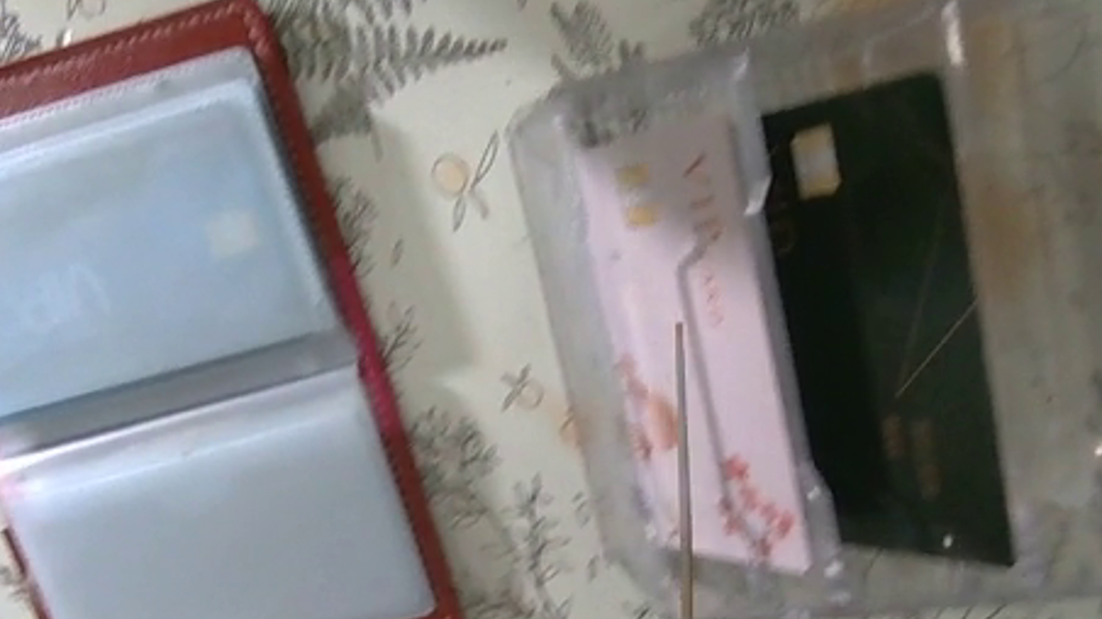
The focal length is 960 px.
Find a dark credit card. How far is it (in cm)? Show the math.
Pixel: (866, 225)
Endpoints: (846, 94), (915, 549)
Apparent size = √((915 - 846)² + (549 - 94)²) = 460 px
Physical size ≈ 8.2 cm
Distance from the camera = focal length × physical size / apparent size = 960 × 8.2 / 460 = 17.1 cm
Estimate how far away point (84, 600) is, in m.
0.23
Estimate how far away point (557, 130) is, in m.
0.20
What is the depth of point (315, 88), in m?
0.21
